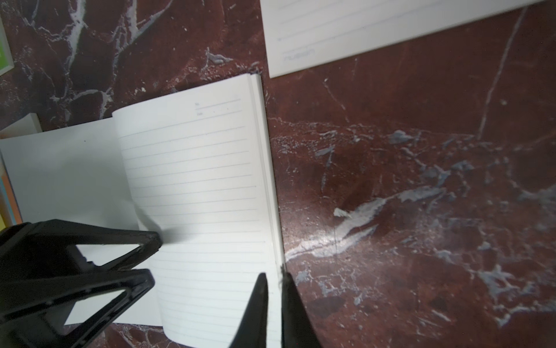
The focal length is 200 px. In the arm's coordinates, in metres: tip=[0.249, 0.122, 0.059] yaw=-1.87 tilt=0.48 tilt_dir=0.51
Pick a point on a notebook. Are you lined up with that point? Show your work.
Notebook: pixel (180, 152)
Spot straight below the gripper: (299, 237)
Error right in the picture ≈ -0.102 m
Error up in the picture ≈ 0.054 m
Picture right, in the arm's axes = (cos(yaw), sin(yaw)) = (cos(-1.87), sin(-1.87)) = (-0.295, -0.956)
Picture up, in the arm's axes = (-sin(yaw), cos(yaw)) = (0.956, -0.295)
Move = error right × picture right + error up × picture up = -0.102 × (-0.295, -0.956) + 0.054 × (0.956, -0.295) = (0.082, 0.082) m
New position = tip + move = (0.249, 0.122) + (0.082, 0.082) = (0.331, 0.204) m
Distance to move = √(0.082² + 0.082²) = 0.116 m
Lined up (within 0.02 m)? 0.116 ≥ 0.02, so no
